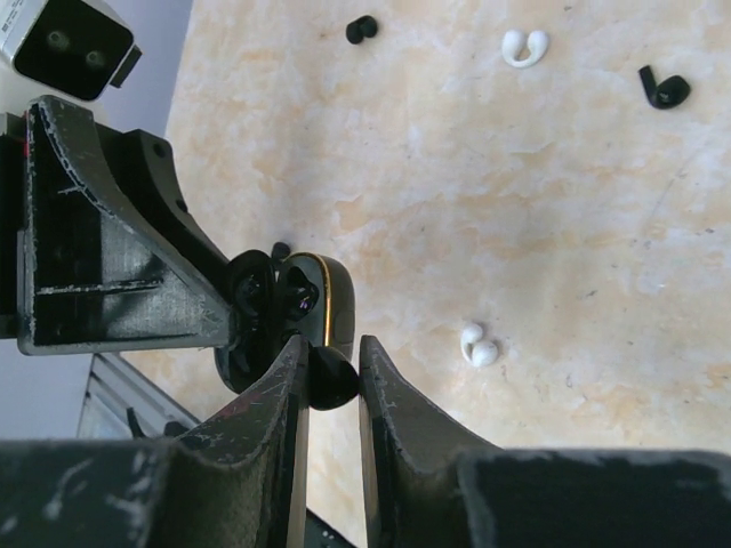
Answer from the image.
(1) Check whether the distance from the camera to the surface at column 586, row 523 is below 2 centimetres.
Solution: no
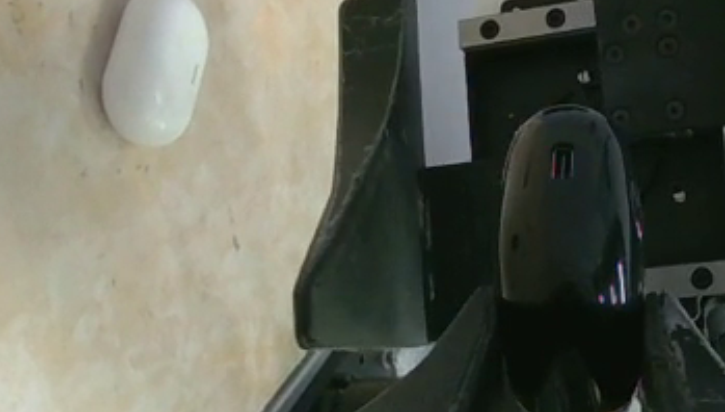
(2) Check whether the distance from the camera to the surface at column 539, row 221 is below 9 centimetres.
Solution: no
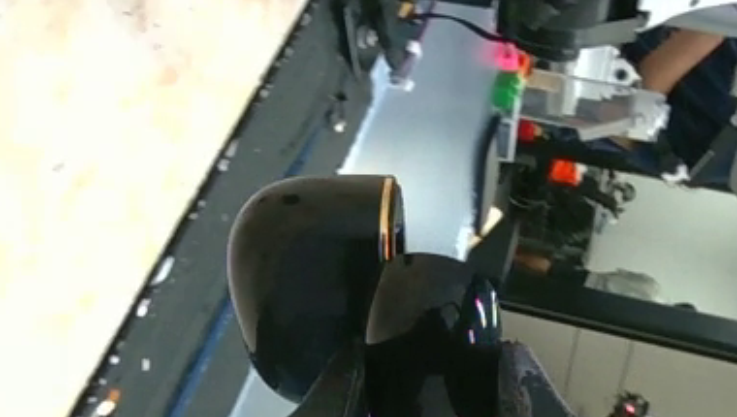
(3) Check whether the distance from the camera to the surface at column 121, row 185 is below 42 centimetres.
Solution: yes
